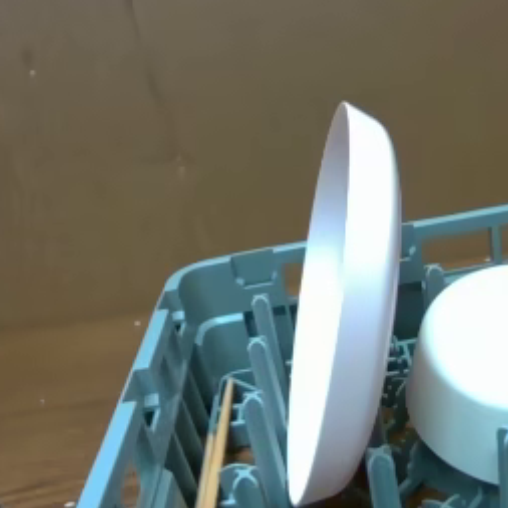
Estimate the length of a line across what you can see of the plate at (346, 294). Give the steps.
True size ≈ 15.2 cm
Edges: (325, 496), (368, 114)
Apparent size = √((368 - 325)² + (496 - 114)²) = 384 px
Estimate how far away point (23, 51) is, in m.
0.553
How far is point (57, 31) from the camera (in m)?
0.546
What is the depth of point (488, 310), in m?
0.305
